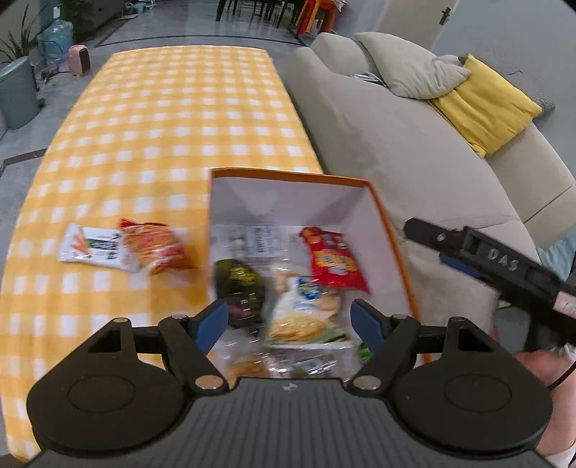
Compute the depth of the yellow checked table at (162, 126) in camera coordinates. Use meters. 0.464 meters
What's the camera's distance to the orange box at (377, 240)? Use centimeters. 32.3 centimeters
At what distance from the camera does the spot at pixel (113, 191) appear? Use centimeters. 36.1 centimeters
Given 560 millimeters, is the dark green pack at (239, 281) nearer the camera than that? yep
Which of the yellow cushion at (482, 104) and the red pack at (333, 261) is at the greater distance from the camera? the yellow cushion
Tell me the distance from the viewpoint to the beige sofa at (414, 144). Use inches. 26.3 inches
